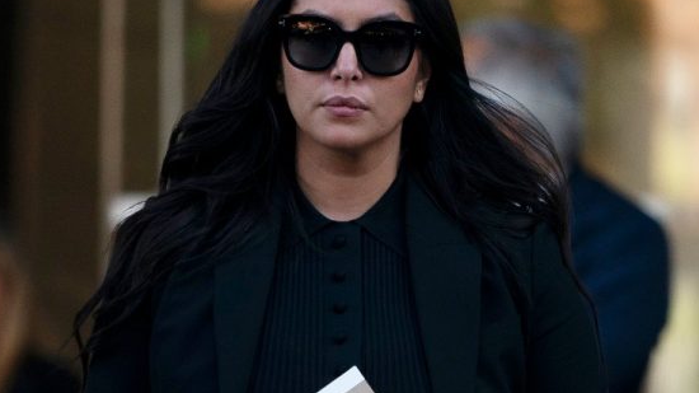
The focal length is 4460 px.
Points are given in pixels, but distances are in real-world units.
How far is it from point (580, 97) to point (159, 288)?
14.6ft

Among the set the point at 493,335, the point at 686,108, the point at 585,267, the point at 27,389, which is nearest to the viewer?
the point at 493,335

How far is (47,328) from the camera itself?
17.0 m

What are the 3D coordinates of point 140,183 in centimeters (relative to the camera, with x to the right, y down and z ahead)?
(-75, -5, 1609)

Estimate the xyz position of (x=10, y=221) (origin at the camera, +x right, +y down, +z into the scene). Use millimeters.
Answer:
(-1341, 101, 17668)

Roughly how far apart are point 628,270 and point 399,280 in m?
3.46

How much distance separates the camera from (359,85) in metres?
6.04

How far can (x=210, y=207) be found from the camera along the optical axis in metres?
6.24

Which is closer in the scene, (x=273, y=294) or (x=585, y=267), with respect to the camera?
(x=273, y=294)

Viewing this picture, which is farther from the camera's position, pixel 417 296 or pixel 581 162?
pixel 581 162

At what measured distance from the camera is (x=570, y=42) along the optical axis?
10.7 metres

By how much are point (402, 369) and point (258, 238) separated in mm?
340

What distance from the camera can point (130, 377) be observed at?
20.1 ft

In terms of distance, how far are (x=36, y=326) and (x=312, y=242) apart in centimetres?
949

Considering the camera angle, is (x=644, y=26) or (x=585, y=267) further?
(x=644, y=26)

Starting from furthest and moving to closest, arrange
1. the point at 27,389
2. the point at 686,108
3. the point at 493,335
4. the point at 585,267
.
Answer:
the point at 686,108 → the point at 27,389 → the point at 585,267 → the point at 493,335

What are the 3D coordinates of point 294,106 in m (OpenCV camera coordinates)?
(-0.08, -0.12, 6.15)

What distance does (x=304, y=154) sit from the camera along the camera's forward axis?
20.7ft

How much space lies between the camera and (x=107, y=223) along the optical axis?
1647cm

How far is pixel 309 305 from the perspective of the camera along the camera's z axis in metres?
6.10

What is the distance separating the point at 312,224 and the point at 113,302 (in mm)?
333

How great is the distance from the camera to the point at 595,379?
244 inches

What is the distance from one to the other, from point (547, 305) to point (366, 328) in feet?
0.93
